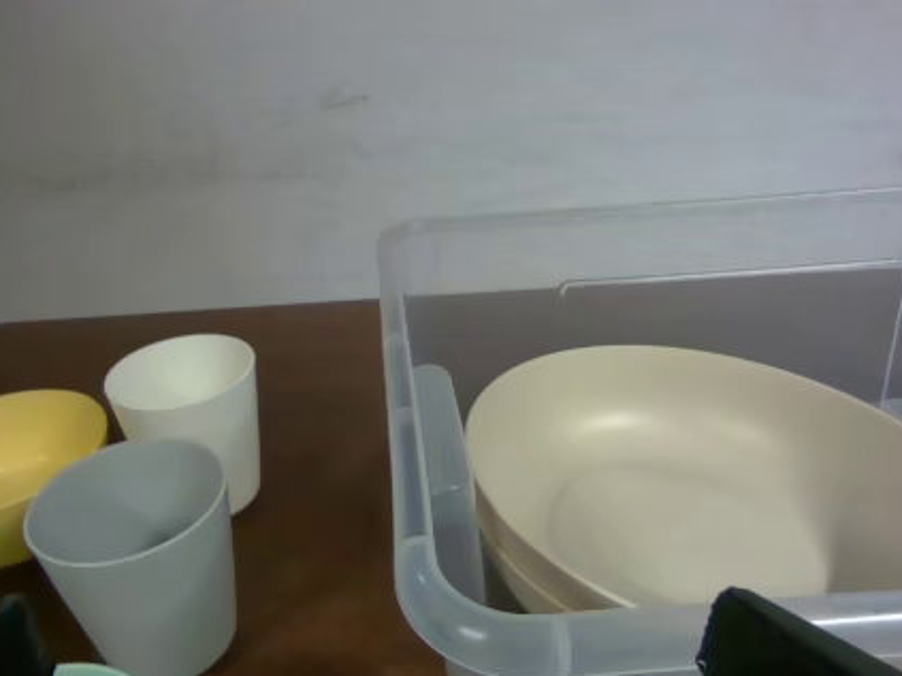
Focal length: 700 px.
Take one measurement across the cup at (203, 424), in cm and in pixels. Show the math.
Real span ~ 6.3 cm
Opposite edges: (124, 428), (256, 422)
Span in the image = sqrt((256 - 124)**2 + (428 - 422)**2) = 132 px
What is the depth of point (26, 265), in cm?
63.3
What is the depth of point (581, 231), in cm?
36.6
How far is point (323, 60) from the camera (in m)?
0.535
